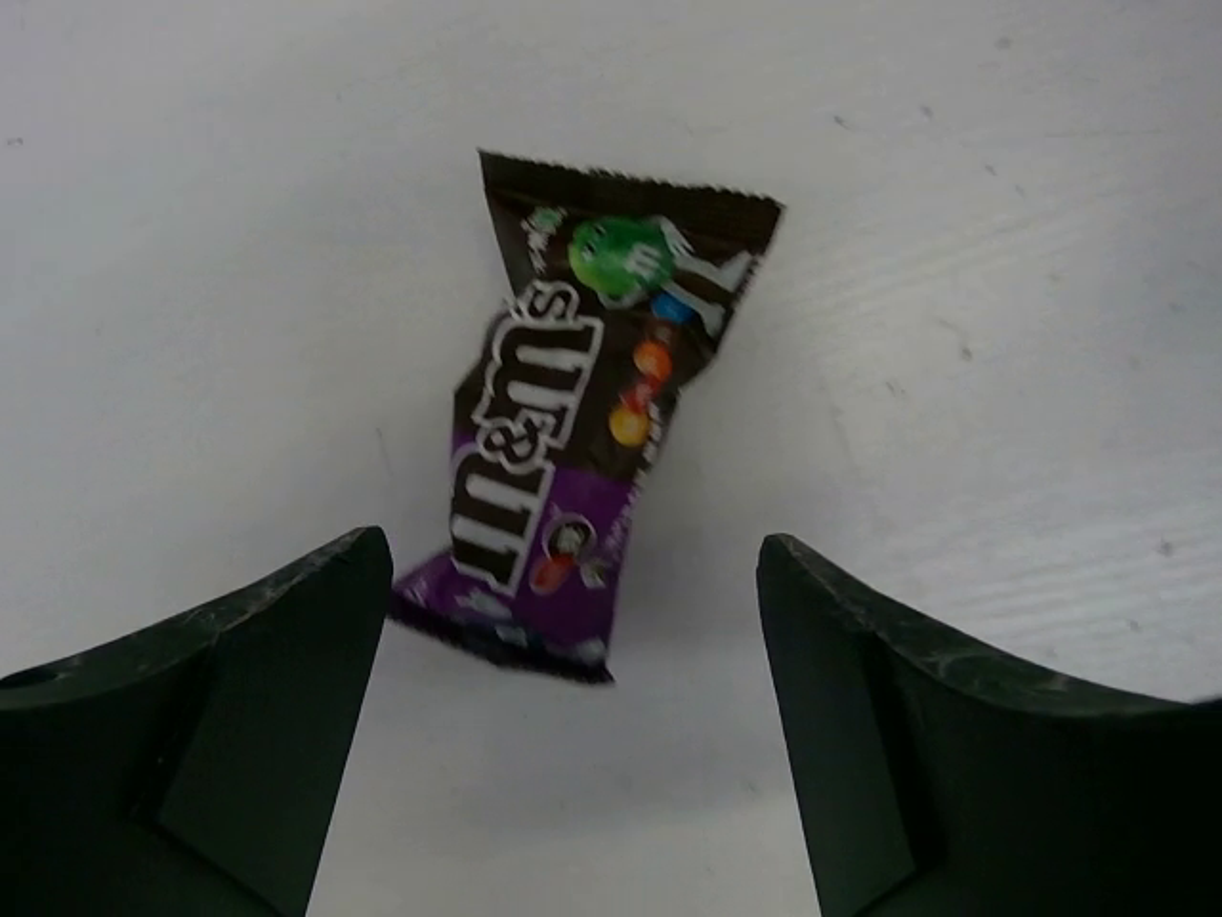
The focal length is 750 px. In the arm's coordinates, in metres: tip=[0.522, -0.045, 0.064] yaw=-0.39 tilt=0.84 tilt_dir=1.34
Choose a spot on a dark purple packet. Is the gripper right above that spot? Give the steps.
Dark purple packet: pixel (583, 409)
Where the gripper would land: (586, 536)
Error right in the picture ≈ -0.001 m
Error up in the picture ≈ 0.029 m
Picture right, in the arm's axes = (cos(yaw), sin(yaw)) = (cos(-0.39), sin(-0.39)) = (0.925, -0.380)
Picture up, in the arm's axes = (-sin(yaw), cos(yaw)) = (0.380, 0.925)
Move = error right × picture right + error up × picture up = -0.001 × (0.925, -0.380) + 0.029 × (0.380, 0.925) = (0.010, 0.027) m
Target = tip + move = (0.522, -0.045) + (0.010, 0.027) = (0.532, -0.018) m
Length of the move = √(0.010² + 0.027²) = 0.029 m
Lined up (within 0.02 m)? 0.029 ≥ 0.02, so no
